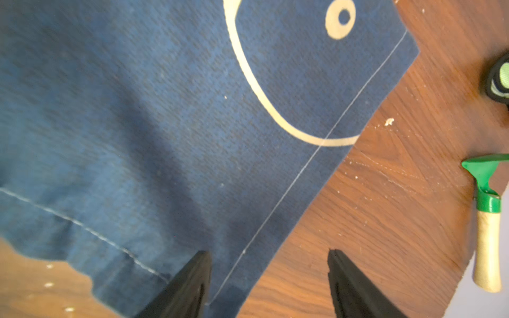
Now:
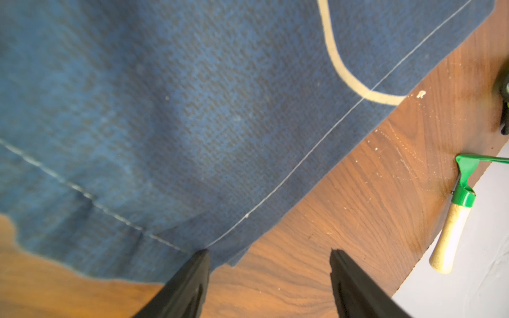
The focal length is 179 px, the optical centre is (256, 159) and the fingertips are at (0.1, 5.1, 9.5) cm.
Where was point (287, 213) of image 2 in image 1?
[281, 247]
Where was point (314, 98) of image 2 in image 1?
[277, 157]
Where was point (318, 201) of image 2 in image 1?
[309, 232]
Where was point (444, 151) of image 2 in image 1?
[442, 161]
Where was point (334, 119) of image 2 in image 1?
[300, 166]
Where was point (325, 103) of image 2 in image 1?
[288, 157]
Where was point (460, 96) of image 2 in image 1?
[438, 110]
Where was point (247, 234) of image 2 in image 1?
[248, 269]
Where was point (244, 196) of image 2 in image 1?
[239, 237]
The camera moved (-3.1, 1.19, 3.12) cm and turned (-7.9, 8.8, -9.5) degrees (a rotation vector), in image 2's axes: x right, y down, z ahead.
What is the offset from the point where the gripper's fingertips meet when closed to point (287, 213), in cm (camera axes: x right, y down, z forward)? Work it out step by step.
In image 1: (281, 247)
Lens distortion: small
Corrected for the turn = (281, 247) rotated by (7.9, -8.8, 9.5) degrees = (241, 218)
Disparity in x = 241 - 287 = -46 px
Pixels from centre = 241 - 256 = -15 px
Depth = (focal length * move right - pixels from centre * move ahead) / disparity = (179 * (-3.1) - (-15) * 3.12) / (-46) = (-554.9 - (-46.8)) / (-46) = -508.1 / (-46) = 11.0 cm
Right of the camera: about 1.9 cm
Down from the camera: about 3.1 cm
Offset = (right, down, depth) - fingertips = (1.9, 3.1, 11.0) - (0.1, 5.1, 9.5) = (1.8, -2.0, 1.5) cm
Between the fingers? no
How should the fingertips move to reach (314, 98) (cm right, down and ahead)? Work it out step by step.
In image 1: (277, 157)
Lens distortion: small
Corrected for the turn = (277, 157) rotated by (7.9, -8.8, 9.5) degrees = (252, 134)
Disparity in x = 252 - 314 = -62 px
Pixels from centre = 252 - 256 = -4 px
Depth = (focal length * move right - pixels from centre * move ahead) / disparity = (179 * (-3.1) - (-4) * 3.12) / (-62) = (-554.9 - (-12.48)) / (-62) = -542.42 / (-62) = 8.7 cm
Right of the camera: about 2.8 cm
Down from the camera: about -2.7 cm
Offset = (right, down, depth) - fingertips = (2.8, -2.7, 8.7) - (0.1, 5.1, 9.5) = (2.7, -7.8, -0.8) cm
Between the fingers? no
